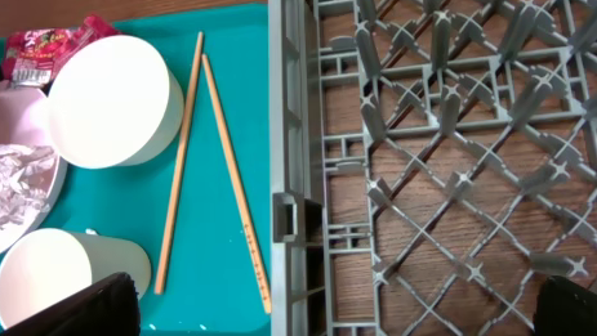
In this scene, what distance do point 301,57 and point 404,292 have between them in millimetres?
191

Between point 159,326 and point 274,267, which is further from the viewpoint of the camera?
point 159,326

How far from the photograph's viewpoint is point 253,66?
38.7 cm

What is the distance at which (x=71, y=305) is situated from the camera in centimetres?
8.0

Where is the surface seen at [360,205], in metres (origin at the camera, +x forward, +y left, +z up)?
(0.333, -0.050, -0.029)

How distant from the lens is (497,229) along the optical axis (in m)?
0.291

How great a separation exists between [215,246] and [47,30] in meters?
0.286

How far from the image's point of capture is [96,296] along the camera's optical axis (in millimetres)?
85

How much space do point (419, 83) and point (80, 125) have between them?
0.297m

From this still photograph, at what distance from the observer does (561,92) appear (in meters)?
0.292

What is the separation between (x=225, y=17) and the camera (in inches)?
15.57

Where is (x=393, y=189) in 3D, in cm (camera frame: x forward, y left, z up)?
(32.2, -7.5, -1.7)

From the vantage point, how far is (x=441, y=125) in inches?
11.76

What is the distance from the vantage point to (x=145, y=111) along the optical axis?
1.264 ft

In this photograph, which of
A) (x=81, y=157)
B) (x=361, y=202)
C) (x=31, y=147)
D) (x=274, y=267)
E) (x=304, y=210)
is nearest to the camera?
(x=274, y=267)

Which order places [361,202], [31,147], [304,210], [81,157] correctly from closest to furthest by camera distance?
[304,210], [361,202], [81,157], [31,147]

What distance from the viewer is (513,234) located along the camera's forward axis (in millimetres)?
296

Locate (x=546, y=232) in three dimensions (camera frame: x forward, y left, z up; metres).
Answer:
(0.290, -0.179, -0.047)

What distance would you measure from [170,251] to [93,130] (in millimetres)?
128

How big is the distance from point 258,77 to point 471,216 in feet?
0.716

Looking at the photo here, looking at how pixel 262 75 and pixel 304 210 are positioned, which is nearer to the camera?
pixel 304 210

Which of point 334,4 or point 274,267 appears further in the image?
point 334,4
